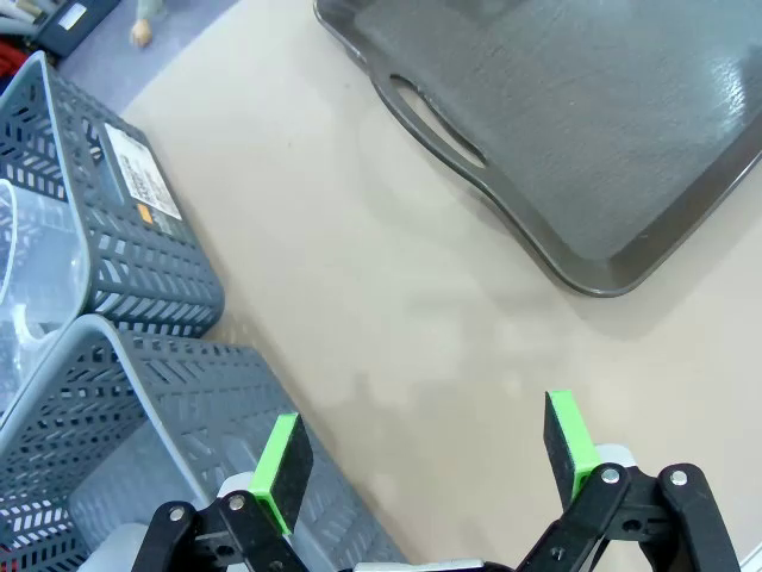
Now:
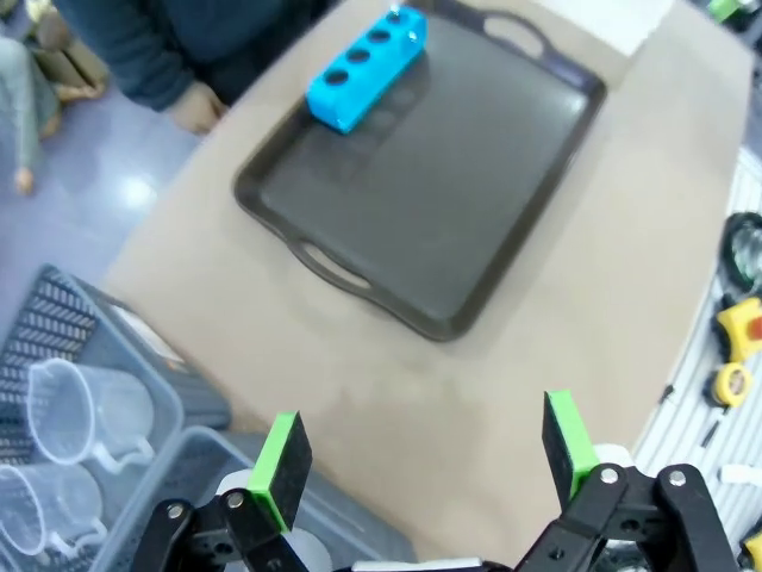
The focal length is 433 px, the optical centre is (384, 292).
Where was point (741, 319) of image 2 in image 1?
out of view
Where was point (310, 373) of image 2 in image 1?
[352, 281]
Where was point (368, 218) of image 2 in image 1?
[508, 71]
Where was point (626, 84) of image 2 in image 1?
out of view
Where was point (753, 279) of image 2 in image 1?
out of view
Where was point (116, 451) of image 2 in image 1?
[46, 319]
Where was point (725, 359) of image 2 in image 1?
out of view
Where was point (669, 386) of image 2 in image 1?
out of view
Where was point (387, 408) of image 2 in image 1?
[458, 374]
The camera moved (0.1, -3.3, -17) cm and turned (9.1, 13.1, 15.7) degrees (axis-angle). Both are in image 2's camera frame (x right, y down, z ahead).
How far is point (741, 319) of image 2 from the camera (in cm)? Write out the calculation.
Match in image 1: out of view, so can't triangulate
Depth ≈ 47.6 cm
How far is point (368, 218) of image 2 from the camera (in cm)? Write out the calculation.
Match in image 1: (508, 71)
Lens distortion: too large to triangulate
Depth ≈ 44.3 cm
